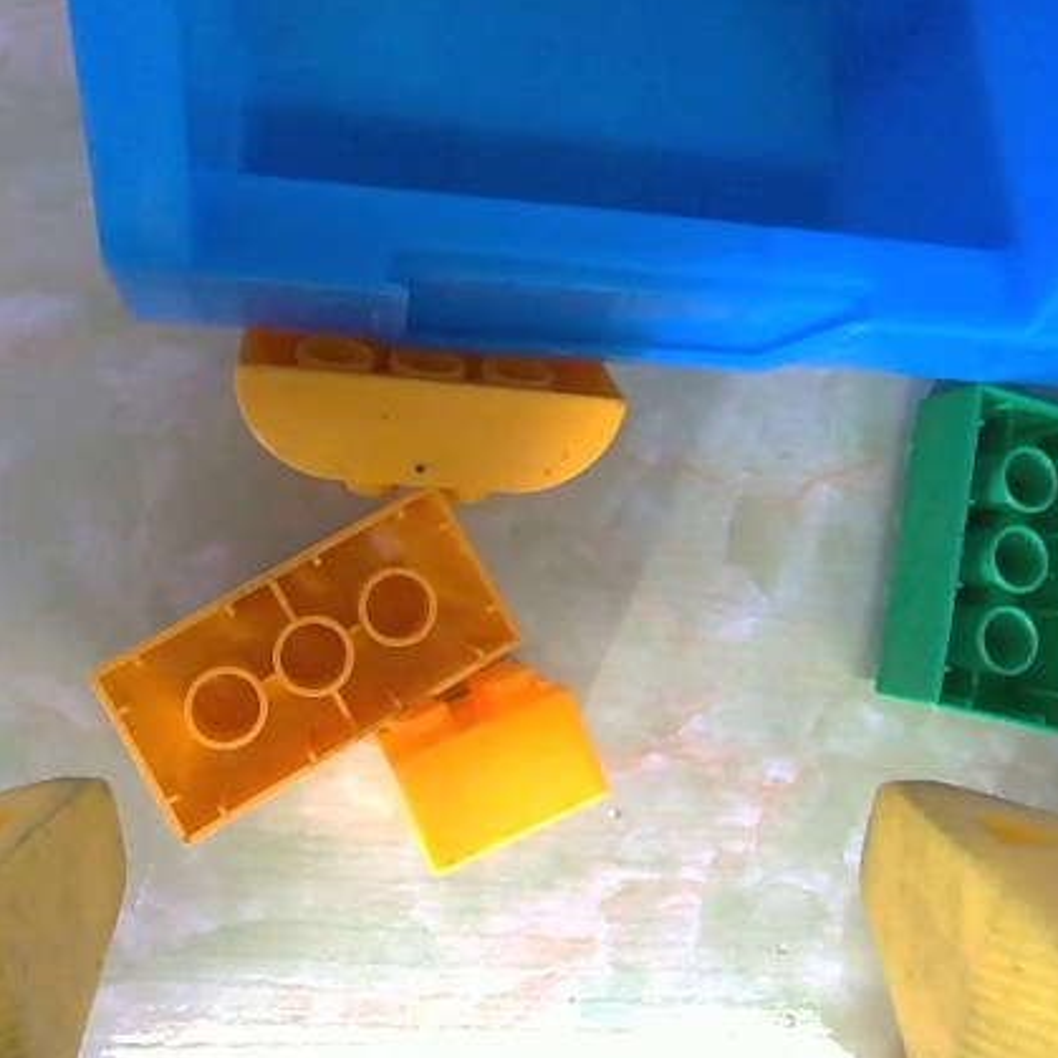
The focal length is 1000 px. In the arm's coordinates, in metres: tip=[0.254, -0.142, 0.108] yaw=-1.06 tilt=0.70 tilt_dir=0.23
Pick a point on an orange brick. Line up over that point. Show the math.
Orange brick: at (309, 662)
Spot straight below the gripper: (394, 703)
Offset right in the image ≈ -0.014 m
Offset up in the image ≈ 0.006 m
Image right, in the arm's axes = (cos(yaw), sin(yaw)) = (cos(-1.06), sin(-1.06)) = (0.489, -0.872)
Image up, in the arm's axes = (-sin(yaw), cos(yaw)) = (0.872, 0.489)
Move = offset right × image right + offset up × image up = -0.014 × (0.489, -0.872) + 0.006 × (0.872, 0.489) = (-0.002, 0.015) m
Goal = tip + move = (0.254, -0.142) + (-0.002, 0.015) = (0.252, -0.127) m
Distance to move = √((-0.002)² + 0.015²) = 0.015 m
Lined up before moving (within 0.02 m)? 0.015 < 0.02, so yes
